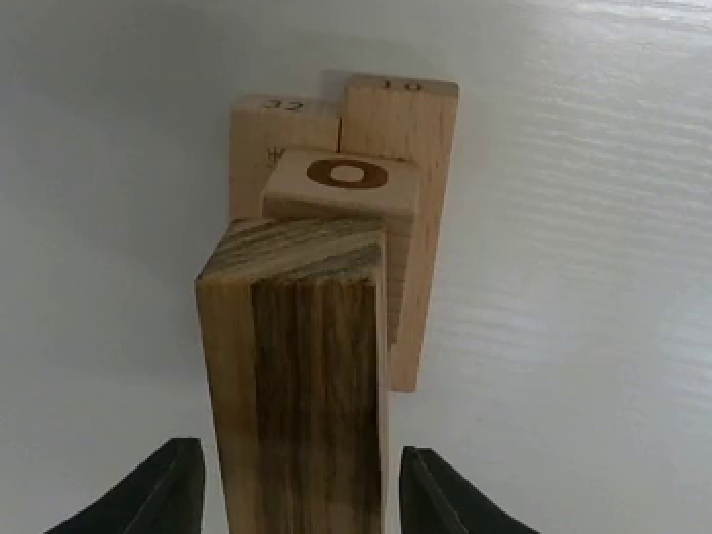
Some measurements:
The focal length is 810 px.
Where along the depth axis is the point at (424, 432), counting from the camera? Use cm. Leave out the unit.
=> 22.3
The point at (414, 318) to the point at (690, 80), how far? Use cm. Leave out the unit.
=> 7.9
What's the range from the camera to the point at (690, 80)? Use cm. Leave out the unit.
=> 18.0
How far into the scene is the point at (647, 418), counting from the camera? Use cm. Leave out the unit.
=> 21.4
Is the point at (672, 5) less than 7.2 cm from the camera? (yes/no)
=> No
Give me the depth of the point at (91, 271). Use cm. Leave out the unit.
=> 21.3
